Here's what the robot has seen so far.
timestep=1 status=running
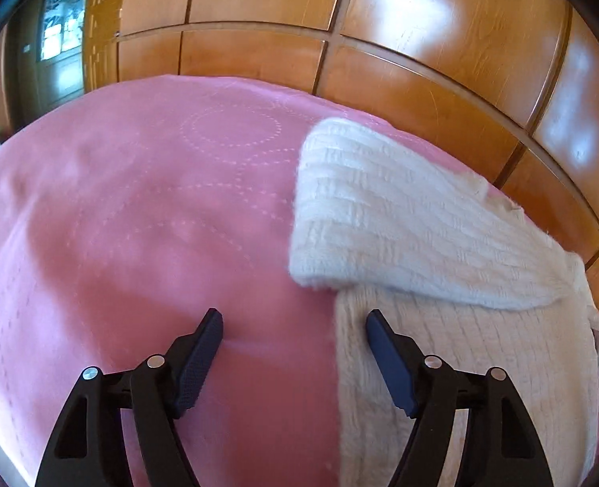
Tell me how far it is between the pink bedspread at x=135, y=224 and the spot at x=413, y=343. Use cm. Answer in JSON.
{"estimate_cm": 18.2}
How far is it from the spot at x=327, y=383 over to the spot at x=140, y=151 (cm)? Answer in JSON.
{"estimate_cm": 26.5}
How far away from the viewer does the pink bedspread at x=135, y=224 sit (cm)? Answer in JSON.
{"estimate_cm": 14.8}
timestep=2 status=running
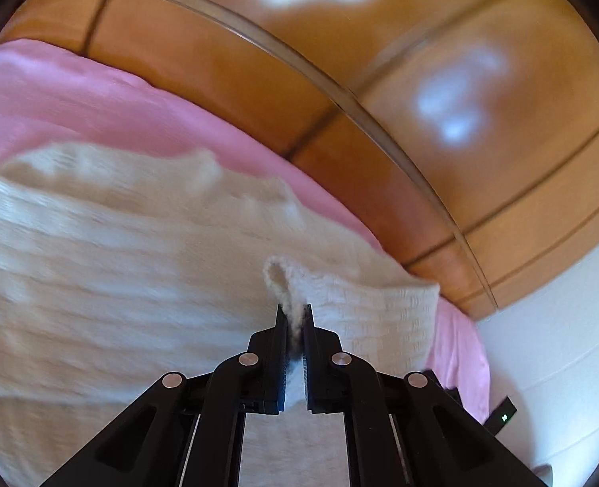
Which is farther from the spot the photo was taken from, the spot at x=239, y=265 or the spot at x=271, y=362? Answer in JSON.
{"estimate": "spot at x=239, y=265"}
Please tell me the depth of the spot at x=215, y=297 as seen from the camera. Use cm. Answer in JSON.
{"estimate_cm": 15.9}
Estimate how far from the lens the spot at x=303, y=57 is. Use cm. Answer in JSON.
{"estimate_cm": 26.4}
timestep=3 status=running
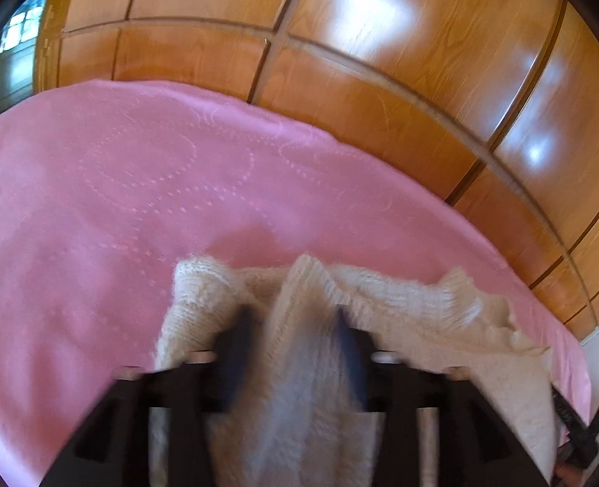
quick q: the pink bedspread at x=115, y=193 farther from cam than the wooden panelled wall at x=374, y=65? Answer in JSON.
{"estimate": false}
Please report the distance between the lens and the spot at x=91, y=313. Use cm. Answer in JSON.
{"estimate_cm": 10.8}
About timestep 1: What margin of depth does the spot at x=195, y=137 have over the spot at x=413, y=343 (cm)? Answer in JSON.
{"estimate_cm": 15.2}
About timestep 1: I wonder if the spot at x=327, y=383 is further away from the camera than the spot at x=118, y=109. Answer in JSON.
{"estimate": false}
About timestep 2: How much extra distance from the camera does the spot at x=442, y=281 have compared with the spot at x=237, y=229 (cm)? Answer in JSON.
{"estimate_cm": 48.2}
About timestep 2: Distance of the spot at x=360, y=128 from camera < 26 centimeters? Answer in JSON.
{"estimate": false}
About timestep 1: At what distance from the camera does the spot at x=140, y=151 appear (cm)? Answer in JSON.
{"estimate_cm": 20.8}
